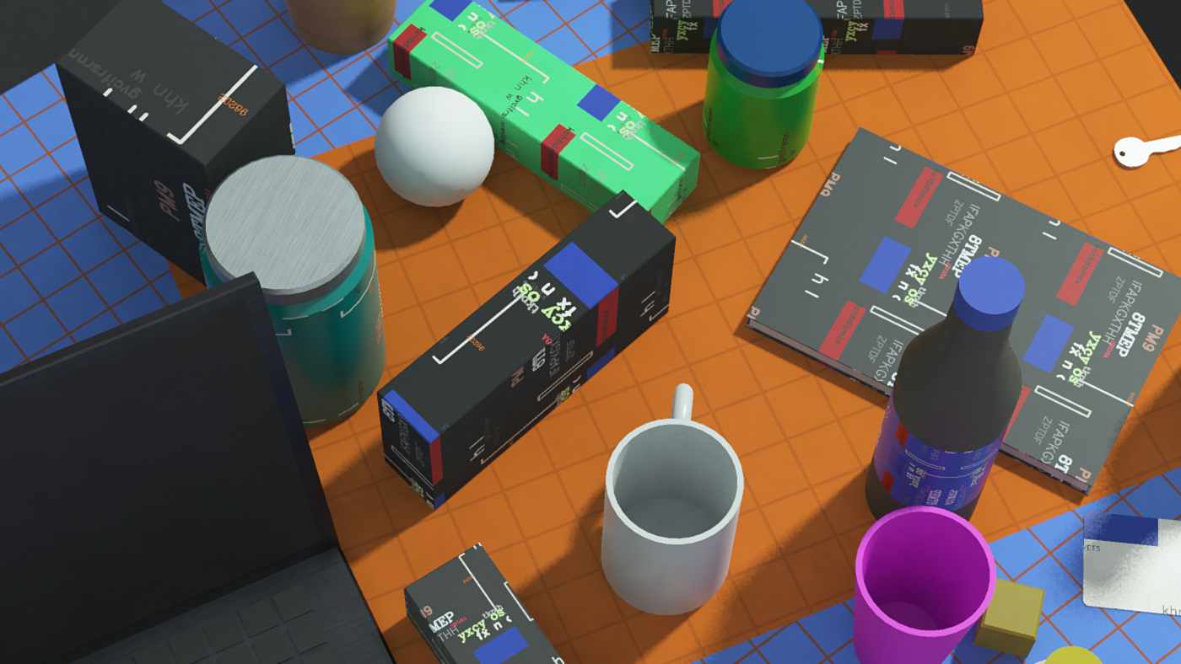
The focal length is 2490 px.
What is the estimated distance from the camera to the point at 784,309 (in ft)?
4.496

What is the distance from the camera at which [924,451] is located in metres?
1.227

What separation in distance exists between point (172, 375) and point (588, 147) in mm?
312

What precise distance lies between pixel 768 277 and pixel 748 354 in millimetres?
50

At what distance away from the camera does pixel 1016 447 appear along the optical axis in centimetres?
133.5

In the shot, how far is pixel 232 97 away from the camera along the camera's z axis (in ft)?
4.142

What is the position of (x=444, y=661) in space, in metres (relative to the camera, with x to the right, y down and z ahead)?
(-0.075, 0.168, 1.269)

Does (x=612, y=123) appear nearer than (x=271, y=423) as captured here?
No

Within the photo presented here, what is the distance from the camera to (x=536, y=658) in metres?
1.246

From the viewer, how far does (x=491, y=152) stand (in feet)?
4.533

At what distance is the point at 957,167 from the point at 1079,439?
18.5cm

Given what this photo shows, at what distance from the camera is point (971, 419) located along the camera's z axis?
119.3 centimetres

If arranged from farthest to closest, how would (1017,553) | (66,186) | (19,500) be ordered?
(66,186)
(1017,553)
(19,500)

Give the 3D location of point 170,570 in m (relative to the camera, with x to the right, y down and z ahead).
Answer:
(-0.212, 0.121, 1.257)

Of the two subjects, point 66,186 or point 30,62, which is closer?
point 66,186

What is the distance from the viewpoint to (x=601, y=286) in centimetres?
129.1

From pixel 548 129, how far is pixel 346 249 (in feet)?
0.679

